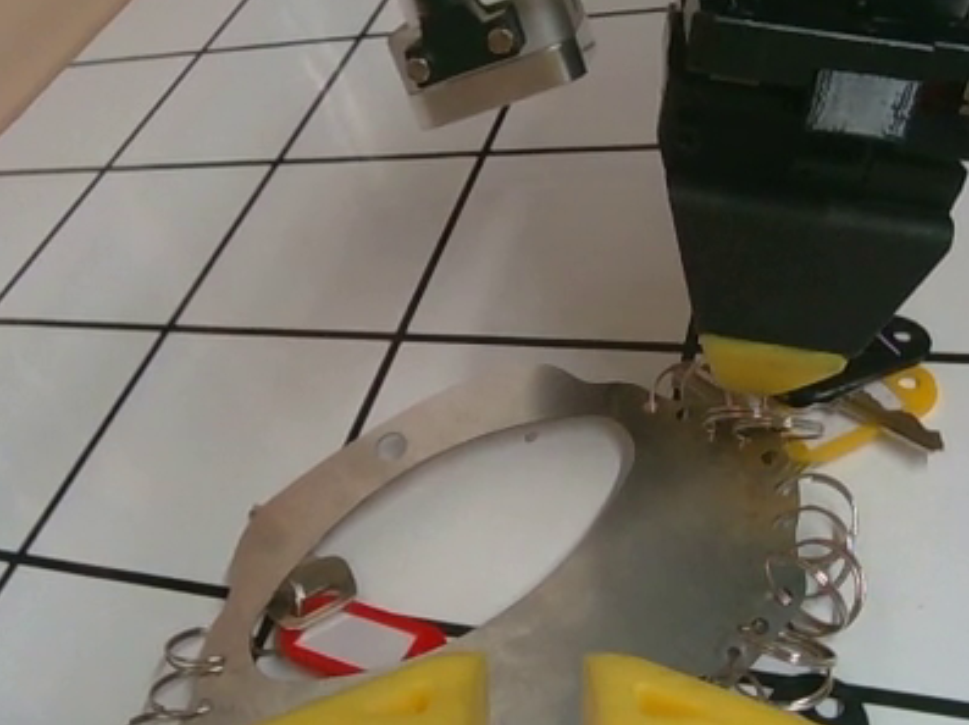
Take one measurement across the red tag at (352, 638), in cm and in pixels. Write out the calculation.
Real span ≈ 3.5 cm
Opposite edges: (287, 658), (413, 620)
Apparent span = √((413 − 287)² + (658 − 620)²) = 132 px
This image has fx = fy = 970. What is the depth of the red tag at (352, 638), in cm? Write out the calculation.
Depth = focal length × real span ÷ apparent span = 970 × 3.5 ÷ 132 = 25.7 cm
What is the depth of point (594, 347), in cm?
30.4
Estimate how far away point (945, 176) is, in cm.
18.5
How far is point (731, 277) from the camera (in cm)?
20.6
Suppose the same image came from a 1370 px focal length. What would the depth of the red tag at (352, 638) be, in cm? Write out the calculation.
Depth = focal length × real span ÷ apparent span = 1370 × 3.5 ÷ 132 = 36.3 cm
